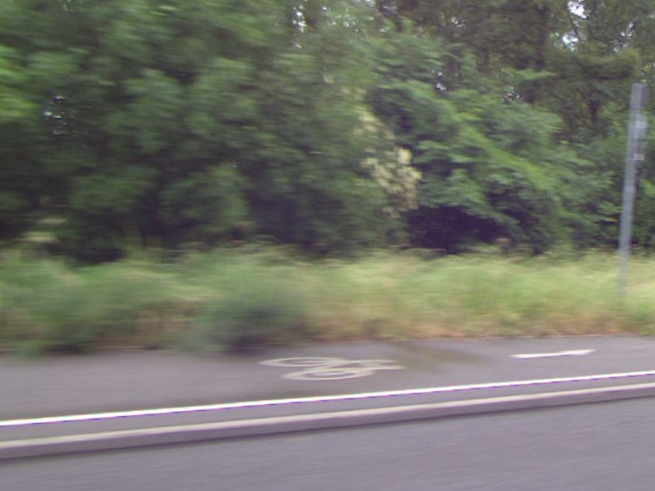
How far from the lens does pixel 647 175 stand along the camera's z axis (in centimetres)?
2287

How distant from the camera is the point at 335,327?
395 inches

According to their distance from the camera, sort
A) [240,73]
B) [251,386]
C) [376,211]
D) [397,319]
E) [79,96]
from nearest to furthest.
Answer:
[251,386] → [397,319] → [240,73] → [79,96] → [376,211]

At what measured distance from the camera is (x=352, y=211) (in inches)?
546

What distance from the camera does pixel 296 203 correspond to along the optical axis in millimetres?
13877

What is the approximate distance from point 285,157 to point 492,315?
4.03m

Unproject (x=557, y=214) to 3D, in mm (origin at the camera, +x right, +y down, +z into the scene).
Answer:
(6025, -791, 21640)

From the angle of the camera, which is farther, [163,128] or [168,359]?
[163,128]

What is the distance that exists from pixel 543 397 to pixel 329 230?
6.77 metres

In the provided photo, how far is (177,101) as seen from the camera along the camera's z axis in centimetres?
1218

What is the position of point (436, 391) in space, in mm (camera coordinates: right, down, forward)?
(960, 1232, 7363)

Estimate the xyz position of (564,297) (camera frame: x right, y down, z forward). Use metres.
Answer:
(3.36, 0.71, 11.67)

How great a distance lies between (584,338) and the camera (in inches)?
411

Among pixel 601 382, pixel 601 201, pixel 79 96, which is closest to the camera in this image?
pixel 601 382

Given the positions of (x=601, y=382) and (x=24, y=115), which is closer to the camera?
(x=601, y=382)

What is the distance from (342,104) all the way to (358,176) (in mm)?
1525

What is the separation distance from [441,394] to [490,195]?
36.0 ft

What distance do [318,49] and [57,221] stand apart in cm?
483

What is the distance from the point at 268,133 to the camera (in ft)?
41.3

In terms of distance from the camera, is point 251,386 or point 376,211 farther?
point 376,211

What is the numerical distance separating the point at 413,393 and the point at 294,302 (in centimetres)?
231

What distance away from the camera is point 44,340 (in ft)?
28.8

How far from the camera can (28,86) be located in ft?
42.0
